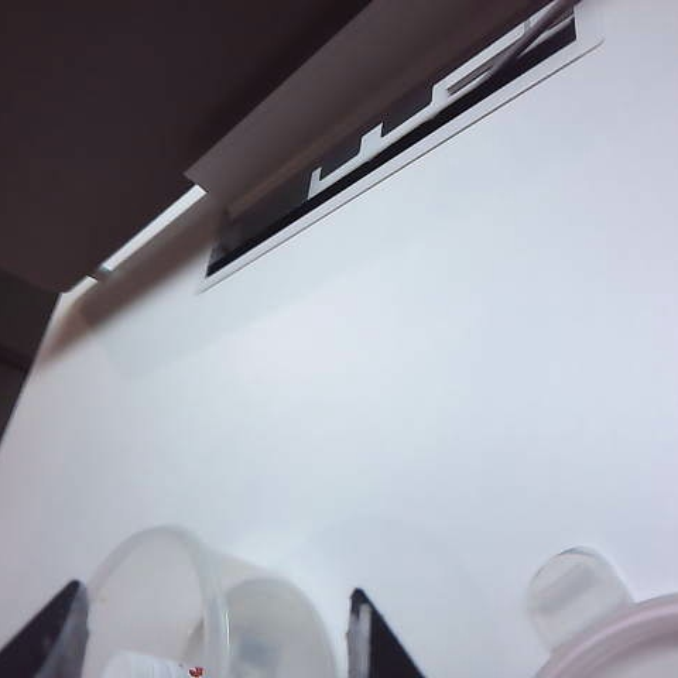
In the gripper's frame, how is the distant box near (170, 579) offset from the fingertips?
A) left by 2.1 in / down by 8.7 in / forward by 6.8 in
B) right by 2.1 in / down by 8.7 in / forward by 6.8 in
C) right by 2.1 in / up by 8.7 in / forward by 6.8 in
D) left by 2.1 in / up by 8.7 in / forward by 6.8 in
A
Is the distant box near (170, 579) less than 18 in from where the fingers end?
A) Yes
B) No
A
